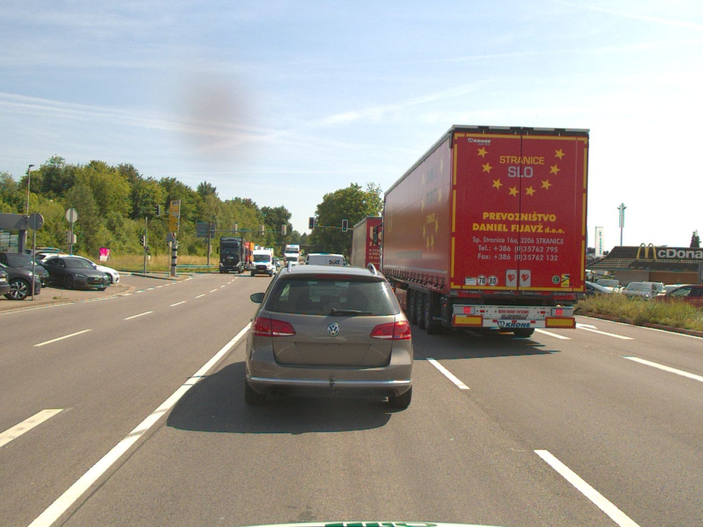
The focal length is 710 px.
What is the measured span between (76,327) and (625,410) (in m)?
12.7

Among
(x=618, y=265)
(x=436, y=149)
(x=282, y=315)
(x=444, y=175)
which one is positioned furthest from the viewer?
(x=618, y=265)

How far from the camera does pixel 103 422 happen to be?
22.0ft

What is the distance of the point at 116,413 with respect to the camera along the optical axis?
7090 mm

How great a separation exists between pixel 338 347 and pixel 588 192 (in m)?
8.14

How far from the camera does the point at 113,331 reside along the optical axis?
51.4ft

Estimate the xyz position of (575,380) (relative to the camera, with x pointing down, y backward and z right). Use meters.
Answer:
(1.51, -9.60, 3.02)

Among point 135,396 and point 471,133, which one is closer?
point 135,396

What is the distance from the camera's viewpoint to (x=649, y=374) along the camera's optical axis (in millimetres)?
10361

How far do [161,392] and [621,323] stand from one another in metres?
15.2

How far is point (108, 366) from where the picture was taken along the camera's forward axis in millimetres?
10398

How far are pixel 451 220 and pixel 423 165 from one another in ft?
13.9

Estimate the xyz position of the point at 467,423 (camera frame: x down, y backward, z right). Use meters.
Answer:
(1.49, -6.99, 1.14)

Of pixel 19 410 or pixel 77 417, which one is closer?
pixel 77 417

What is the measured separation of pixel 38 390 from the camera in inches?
331

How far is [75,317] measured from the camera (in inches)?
741

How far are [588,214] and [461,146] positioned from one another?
2637 mm

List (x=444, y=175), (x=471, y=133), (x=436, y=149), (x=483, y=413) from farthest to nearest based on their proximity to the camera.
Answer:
(x=436, y=149) > (x=444, y=175) > (x=471, y=133) > (x=483, y=413)

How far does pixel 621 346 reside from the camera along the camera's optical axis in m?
14.0

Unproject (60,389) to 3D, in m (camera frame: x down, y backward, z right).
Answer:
(1.44, -8.47, -3.48)

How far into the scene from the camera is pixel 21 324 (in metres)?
16.9

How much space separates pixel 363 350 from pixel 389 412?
0.83 metres

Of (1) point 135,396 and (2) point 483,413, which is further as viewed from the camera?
(1) point 135,396
